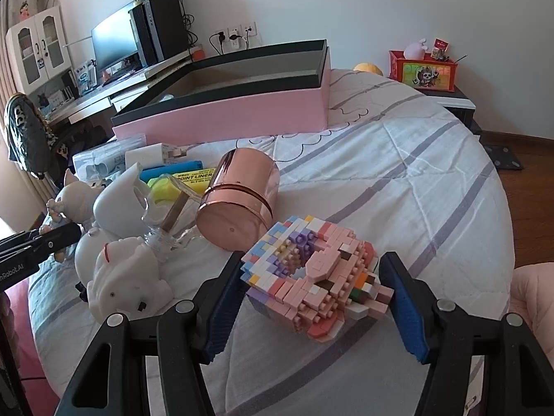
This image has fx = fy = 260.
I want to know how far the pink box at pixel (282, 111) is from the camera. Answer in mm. Approximately 237 millimeters
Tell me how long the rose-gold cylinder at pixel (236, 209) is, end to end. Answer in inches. Approximately 2.6 inches
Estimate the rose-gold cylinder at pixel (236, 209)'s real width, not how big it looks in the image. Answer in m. Approximately 0.041 meters
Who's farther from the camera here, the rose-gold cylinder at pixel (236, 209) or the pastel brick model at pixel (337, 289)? The rose-gold cylinder
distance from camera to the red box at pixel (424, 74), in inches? Approximately 42.1 inches
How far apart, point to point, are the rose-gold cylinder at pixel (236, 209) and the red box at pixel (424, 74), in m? Approximately 1.253 meters
